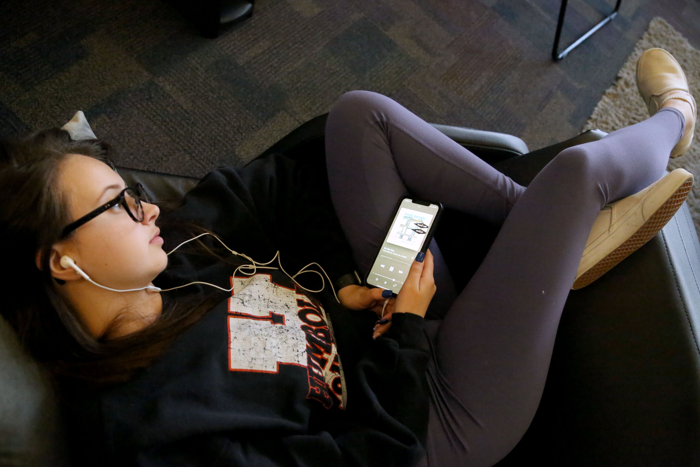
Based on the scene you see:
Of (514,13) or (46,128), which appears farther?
(514,13)

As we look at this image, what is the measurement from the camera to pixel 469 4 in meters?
2.04

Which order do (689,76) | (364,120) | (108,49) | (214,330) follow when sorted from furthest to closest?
(689,76), (108,49), (364,120), (214,330)

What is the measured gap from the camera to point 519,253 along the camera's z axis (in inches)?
35.5

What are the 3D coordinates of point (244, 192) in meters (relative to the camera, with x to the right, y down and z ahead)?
(-0.23, -0.09, 1.09)

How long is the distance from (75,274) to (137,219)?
0.12 meters

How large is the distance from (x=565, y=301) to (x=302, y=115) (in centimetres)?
106

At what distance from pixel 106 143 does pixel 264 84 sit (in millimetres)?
842

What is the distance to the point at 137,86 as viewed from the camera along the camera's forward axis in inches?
64.1

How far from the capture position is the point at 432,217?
1.06m

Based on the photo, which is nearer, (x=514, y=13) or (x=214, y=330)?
(x=214, y=330)

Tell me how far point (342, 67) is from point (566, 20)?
1025 mm

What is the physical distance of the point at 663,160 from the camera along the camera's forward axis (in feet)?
3.35

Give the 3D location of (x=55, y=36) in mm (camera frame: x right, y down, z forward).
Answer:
(-946, -632, 1637)

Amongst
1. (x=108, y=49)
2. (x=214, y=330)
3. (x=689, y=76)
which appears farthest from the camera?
(x=689, y=76)

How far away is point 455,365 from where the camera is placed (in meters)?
0.93

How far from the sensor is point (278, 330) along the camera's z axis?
2.95 feet

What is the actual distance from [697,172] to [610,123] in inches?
13.7

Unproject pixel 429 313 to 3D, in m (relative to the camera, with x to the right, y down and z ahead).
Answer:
(0.17, 0.17, 1.05)

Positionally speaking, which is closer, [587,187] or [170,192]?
[587,187]

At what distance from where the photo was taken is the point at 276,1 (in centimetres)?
187

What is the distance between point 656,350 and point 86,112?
1.61 metres

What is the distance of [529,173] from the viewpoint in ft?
3.77
